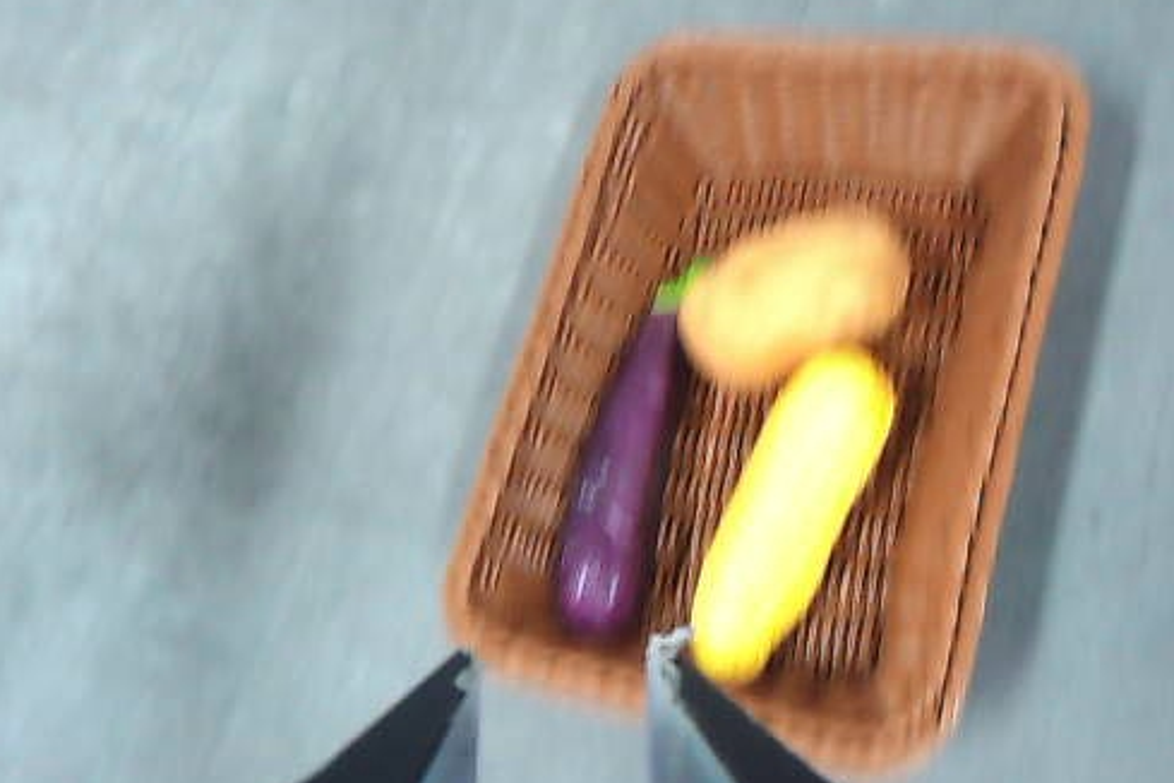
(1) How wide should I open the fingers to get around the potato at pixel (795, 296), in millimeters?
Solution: 56 millimeters
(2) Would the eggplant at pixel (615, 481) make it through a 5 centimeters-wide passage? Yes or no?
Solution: yes
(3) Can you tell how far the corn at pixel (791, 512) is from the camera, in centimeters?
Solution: 40.4 centimeters
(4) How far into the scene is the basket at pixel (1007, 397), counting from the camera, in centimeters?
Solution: 38.7 centimeters
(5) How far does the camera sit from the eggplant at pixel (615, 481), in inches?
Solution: 16.7 inches
